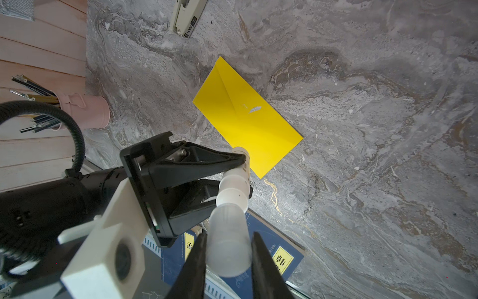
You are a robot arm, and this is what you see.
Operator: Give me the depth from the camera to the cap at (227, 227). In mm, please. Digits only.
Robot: 86
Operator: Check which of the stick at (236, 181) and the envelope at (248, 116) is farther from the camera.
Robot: envelope
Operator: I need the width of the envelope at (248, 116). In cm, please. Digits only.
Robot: 10.9
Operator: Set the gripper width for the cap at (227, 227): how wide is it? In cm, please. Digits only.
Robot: 2.1
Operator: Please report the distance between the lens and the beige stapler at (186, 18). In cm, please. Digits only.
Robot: 33.3
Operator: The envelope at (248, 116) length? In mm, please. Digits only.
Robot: 219
